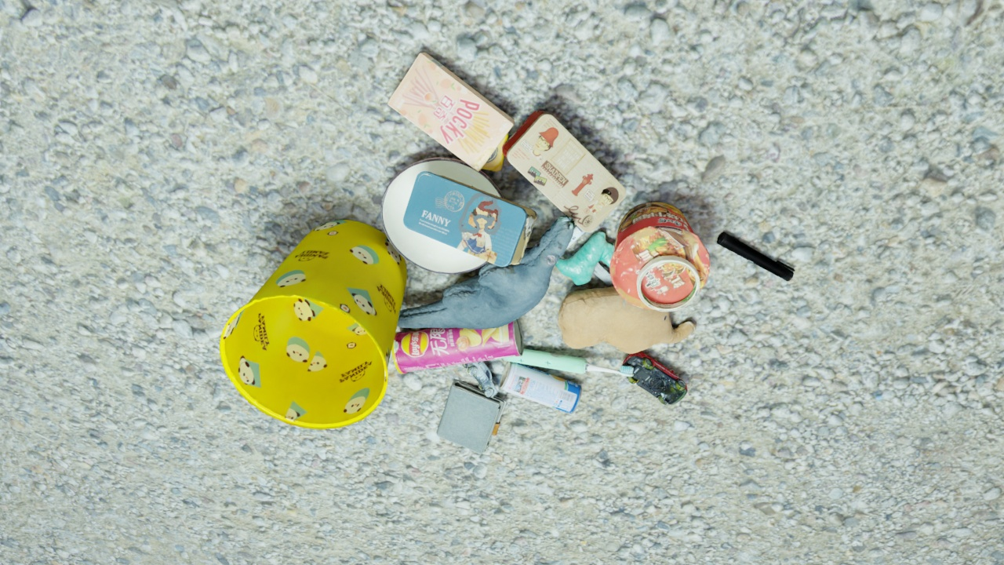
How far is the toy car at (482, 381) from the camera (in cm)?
124.8
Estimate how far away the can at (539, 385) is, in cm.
124.0
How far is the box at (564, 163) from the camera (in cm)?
101.0
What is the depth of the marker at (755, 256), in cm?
108.5
